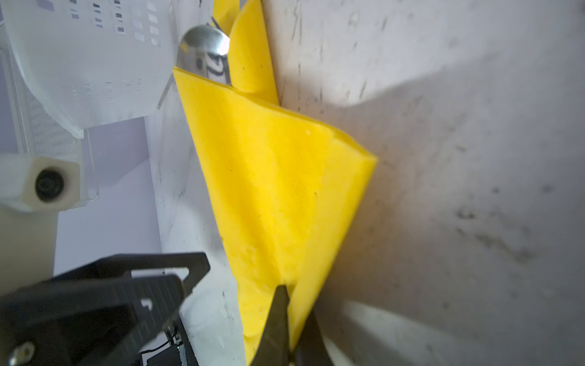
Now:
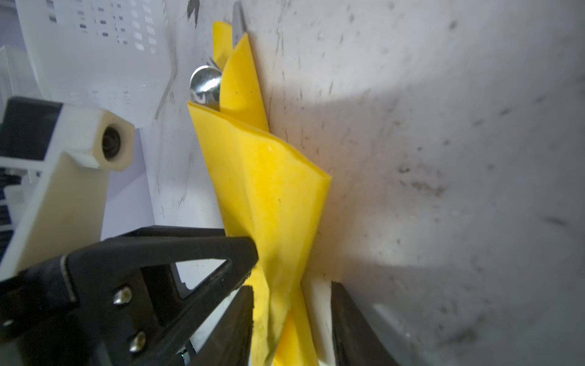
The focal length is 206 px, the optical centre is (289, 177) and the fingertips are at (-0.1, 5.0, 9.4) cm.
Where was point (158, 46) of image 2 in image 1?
[160, 37]
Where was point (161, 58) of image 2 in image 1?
[163, 49]
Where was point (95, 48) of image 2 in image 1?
[88, 37]
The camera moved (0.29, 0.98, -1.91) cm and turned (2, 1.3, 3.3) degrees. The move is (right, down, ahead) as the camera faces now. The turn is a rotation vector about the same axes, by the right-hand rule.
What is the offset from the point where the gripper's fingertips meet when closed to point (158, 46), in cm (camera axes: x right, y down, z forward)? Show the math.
In image 1: (160, 37)
Lens distortion: small
Corrected for the turn = (160, 37) rotated by (-2, -1.3, -3.3) degrees = (149, 53)
Parallax in x = 149 − 158 = -9 px, too small to triangulate
Depth by eye ≈ 22.2 cm
Right of the camera ≈ -14.1 cm
Down from the camera ≈ -13.2 cm
Offset = (right, down, depth) − fingertips = (-14.1, -13.2, 22.2) − (-0.1, 5.0, 9.4) = (-14.0, -18.2, 12.8) cm
Would closing now pinch that exact spot? no
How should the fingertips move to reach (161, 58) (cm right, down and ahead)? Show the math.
In image 1: (163, 49)
Lens distortion: small
Corrected for the turn = (163, 49) rotated by (-2, -1.3, -3.3) degrees = (152, 64)
Parallax in x = 152 − 161 = -9 px, too small to triangulate
Depth by eye ≈ 22.3 cm
Right of the camera ≈ -13.9 cm
Down from the camera ≈ -12.1 cm
Offset = (right, down, depth) − fingertips = (-13.9, -12.1, 22.3) − (-0.1, 5.0, 9.4) = (-13.8, -17.1, 12.9) cm
Would closing now pinch that exact spot? no
